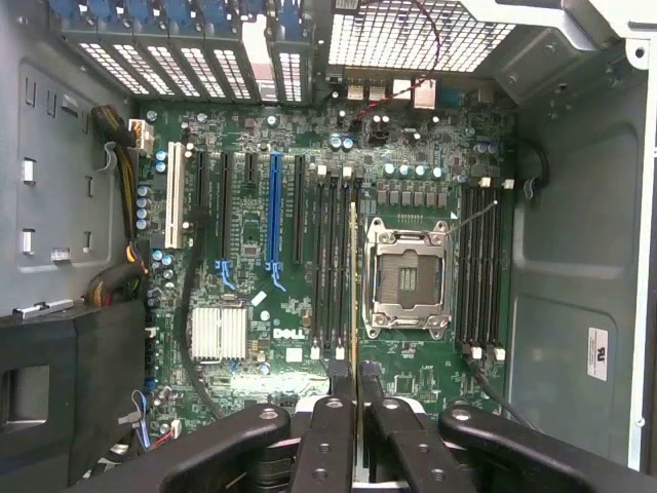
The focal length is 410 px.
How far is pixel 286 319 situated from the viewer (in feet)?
1.140

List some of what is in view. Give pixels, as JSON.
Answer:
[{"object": "ram", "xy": [354, 288]}]

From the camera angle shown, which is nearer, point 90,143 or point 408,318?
point 90,143

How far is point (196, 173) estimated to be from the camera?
33.8cm

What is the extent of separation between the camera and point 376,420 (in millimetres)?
103

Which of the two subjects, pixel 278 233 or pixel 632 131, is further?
pixel 278 233

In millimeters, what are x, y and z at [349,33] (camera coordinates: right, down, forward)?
(14, -141, 260)

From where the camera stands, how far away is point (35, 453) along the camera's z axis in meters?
0.214

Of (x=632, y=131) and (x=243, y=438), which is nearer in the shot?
(x=243, y=438)

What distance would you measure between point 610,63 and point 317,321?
0.264m

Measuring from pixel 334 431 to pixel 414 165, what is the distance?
0.291m

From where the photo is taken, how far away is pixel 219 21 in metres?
0.224

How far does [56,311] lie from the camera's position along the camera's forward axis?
0.240 metres

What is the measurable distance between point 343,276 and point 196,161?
15.6 cm

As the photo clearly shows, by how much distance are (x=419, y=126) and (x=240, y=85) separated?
0.501 feet

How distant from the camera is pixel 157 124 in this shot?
1.114 feet

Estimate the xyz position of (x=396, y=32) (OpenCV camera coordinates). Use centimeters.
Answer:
(4.4, -14.0, 25.6)

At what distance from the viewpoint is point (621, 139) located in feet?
0.757
